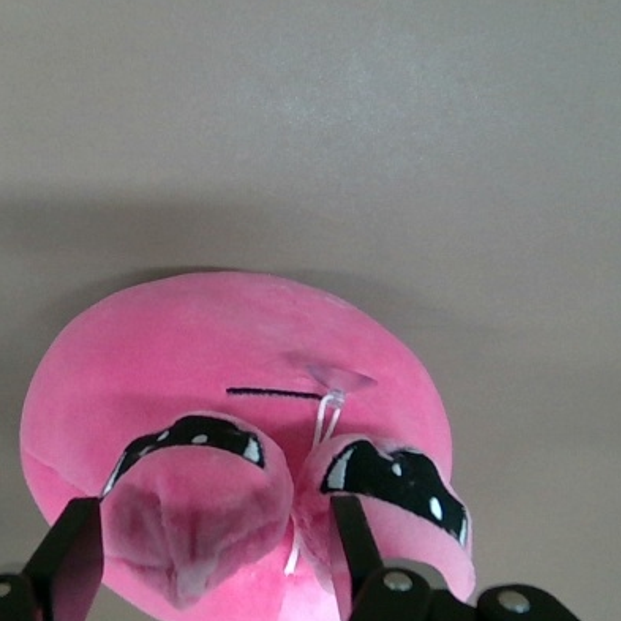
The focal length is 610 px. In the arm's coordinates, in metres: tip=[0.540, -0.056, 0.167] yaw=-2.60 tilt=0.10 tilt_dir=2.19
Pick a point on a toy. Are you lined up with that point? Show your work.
Toy: at (214, 402)
Going straight down, the gripper lands at: (214, 523)
Gap right in the image ≈ -0.002 m
Gap up in the image ≈ 0.015 m
Image right, in the arm's axes = (cos(yaw), sin(yaw)) = (cos(-2.60), sin(-2.60)) = (-0.857, -0.516)
Image up, in the arm's axes = (-sin(yaw), cos(yaw)) = (0.516, -0.857)
Move = gap right × image right + gap up × image up = -0.002 × (-0.857, -0.516) + 0.015 × (0.516, -0.857) = (0.009, -0.012) m
Target = tip + move = (0.540, -0.056) + (0.009, -0.012) = (0.549, -0.068) m
Length of the move = √(0.009² + (-0.012)²) = 0.015 m
Lined up (within 0.02 m)? 0.015 < 0.02, so yes
